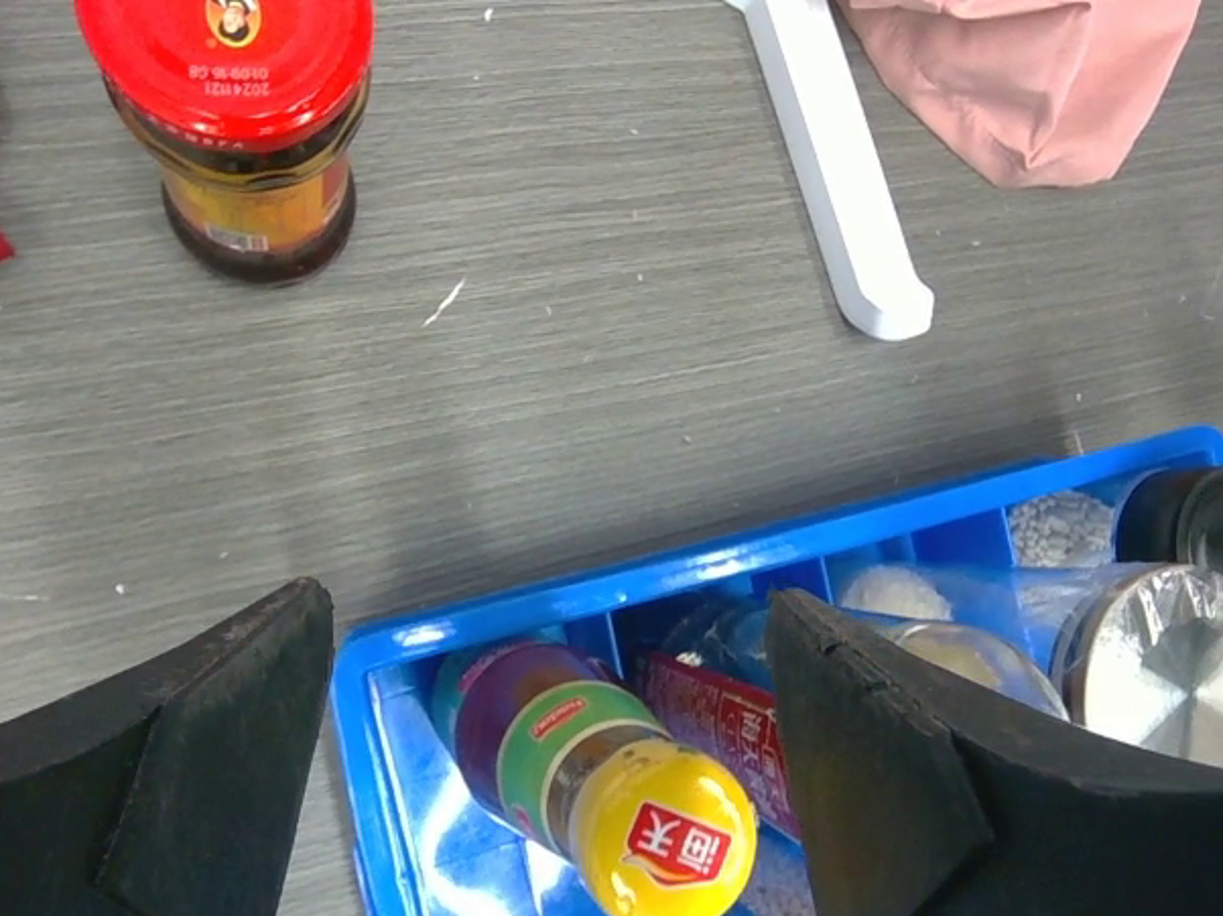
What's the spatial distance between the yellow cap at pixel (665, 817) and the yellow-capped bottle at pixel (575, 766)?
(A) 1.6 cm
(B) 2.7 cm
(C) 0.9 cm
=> B
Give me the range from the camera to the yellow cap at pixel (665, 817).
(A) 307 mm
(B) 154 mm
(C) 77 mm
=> B
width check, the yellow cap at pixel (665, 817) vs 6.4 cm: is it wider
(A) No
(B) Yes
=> A
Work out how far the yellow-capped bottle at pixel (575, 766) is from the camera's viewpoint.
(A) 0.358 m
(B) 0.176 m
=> B
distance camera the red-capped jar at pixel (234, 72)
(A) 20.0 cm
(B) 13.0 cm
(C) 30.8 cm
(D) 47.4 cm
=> A
